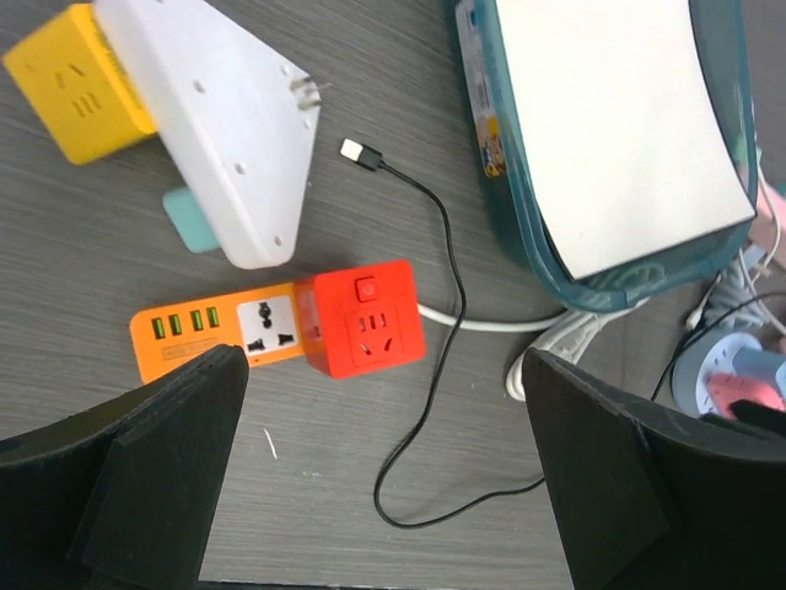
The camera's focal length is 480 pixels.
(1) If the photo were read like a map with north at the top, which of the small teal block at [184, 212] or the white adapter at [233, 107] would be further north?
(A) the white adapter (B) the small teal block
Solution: (A)
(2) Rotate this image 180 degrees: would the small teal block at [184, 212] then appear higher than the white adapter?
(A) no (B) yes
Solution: (B)
